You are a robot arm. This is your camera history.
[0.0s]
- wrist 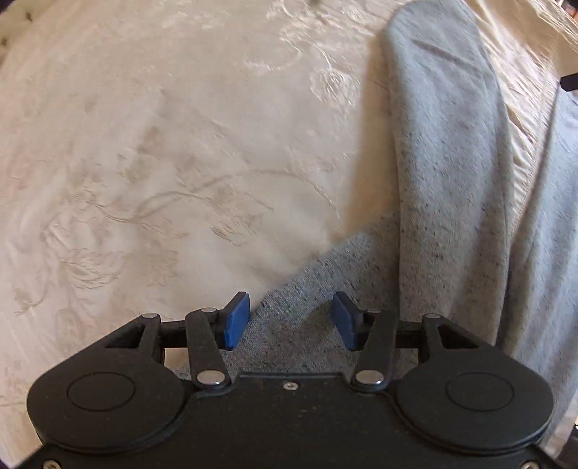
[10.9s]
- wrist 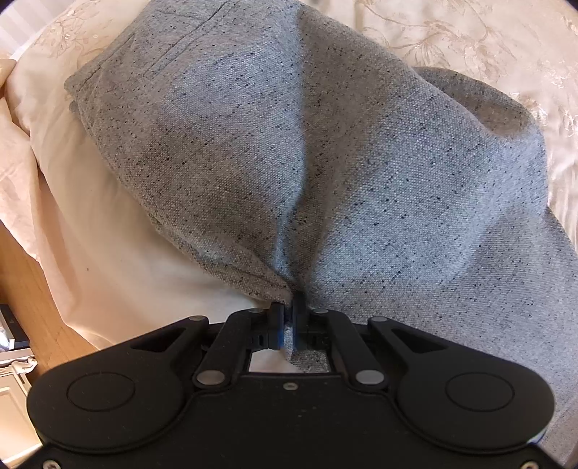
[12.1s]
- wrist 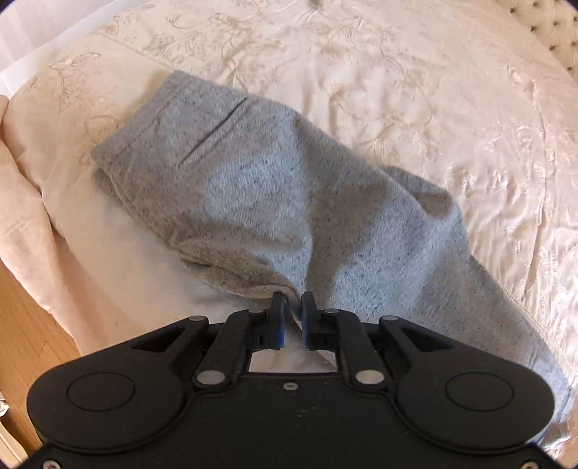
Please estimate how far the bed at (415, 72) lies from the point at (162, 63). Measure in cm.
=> They're about 41.4 cm apart.
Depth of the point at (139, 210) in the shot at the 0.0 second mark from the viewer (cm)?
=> The depth is 20.3 cm.
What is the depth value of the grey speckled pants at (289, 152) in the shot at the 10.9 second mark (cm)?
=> Around 14.7 cm.
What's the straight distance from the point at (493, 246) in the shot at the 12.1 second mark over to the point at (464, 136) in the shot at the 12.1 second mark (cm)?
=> roughly 18.2 cm
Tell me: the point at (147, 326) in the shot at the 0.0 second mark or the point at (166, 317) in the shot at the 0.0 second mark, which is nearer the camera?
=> The point at (147, 326) in the shot at the 0.0 second mark is in front.
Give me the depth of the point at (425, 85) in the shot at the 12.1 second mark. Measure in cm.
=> 36.9 cm from the camera.
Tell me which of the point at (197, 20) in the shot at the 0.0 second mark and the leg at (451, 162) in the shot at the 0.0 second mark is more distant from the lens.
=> Probably the point at (197, 20) in the shot at the 0.0 second mark.
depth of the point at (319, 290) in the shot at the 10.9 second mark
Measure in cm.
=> It's 13.7 cm away.
